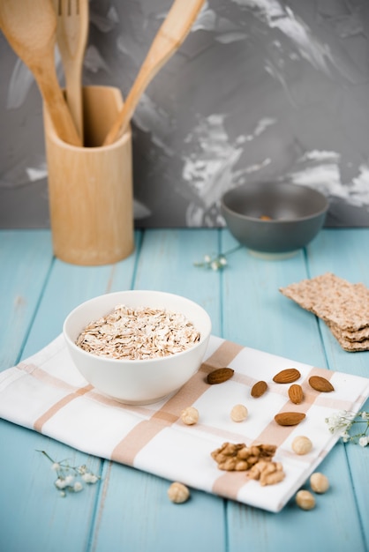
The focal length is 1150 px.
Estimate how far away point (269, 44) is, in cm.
128.8
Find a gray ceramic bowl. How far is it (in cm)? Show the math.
Pixel: (274, 216)
Edge pixels: (222, 213), (325, 217)
Size in the image = sqrt((325 - 222)^2 + (217 - 213)^2) = 103 px
Real size: about 11.8 cm
Distance from the camera = focal length * real size / size in the image = 1150 * 11.8 / 103 = 131.7 cm
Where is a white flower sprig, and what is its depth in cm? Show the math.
Pixel: (71, 476)
Edge pixels: (37, 451), (95, 482)
Size in the image = sqrt((95 - 37)^2 + (482 - 451)^2) = 66 px
Real size: about 5.3 cm
Distance from the camera = focal length * real size / size in the image = 1150 * 5.3 / 66 = 92.3 cm
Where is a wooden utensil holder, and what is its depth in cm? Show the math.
Pixel: (92, 185)
Edge pixels: (90, 264), (94, 86)
Size in the image = sqrt((94 - 90)^2 + (264 - 86)^2) = 178 px
Real size: about 19.5 cm
Distance from the camera = focal length * real size / size in the image = 1150 * 19.5 / 178 = 126.0 cm
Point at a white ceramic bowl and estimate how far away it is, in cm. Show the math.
Pixel: (137, 371)
Edge pixels: (68, 346), (204, 350)
Size in the image = sqrt((204 - 68)^2 + (350 - 346)^2) = 136 px
Real size: about 11.4 cm
Distance from the camera = focal length * real size / size in the image = 1150 * 11.4 / 136 = 96.4 cm
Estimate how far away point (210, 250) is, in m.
1.33
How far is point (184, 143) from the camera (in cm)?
134.5
